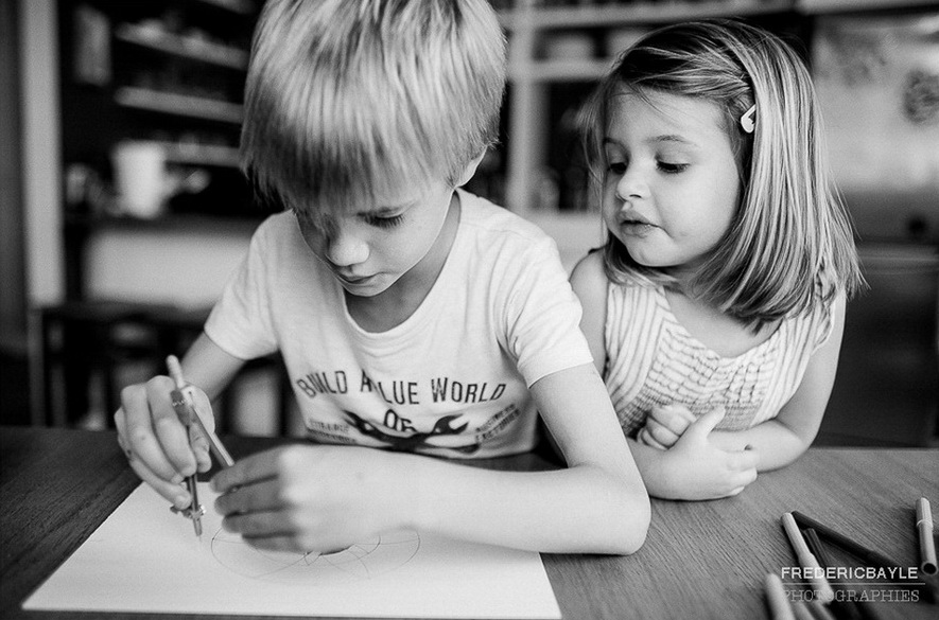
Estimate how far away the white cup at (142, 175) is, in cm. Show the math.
Edges: (139, 141), (139, 218)
Actual size ≈ 28.8 cm
Apparent size = 218 − 141 = 77 px
Focal length ≈ 720 px
Depth = focal length × actual size / apparent size = 720 × 28.8 / 77 = 269.3 cm
